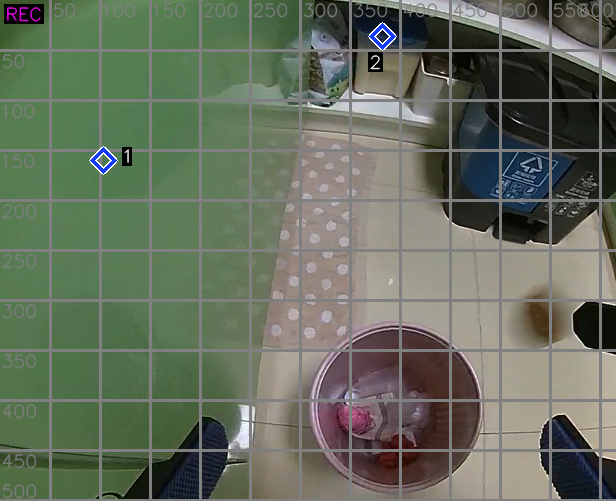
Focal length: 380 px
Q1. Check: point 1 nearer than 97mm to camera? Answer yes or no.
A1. no

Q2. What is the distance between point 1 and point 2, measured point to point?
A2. 857mm or so.

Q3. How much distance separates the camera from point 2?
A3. The camera is 814mm from point 2.

